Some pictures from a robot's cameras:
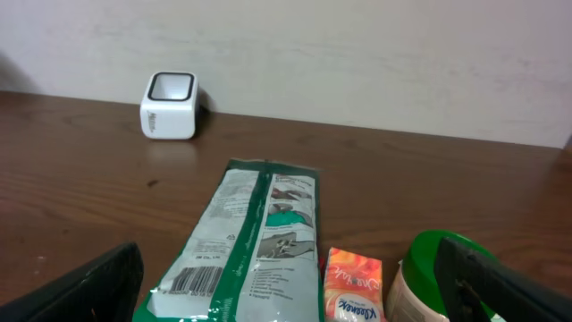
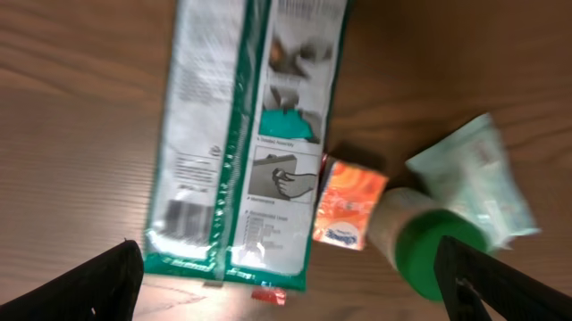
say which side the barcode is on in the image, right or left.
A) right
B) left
B)
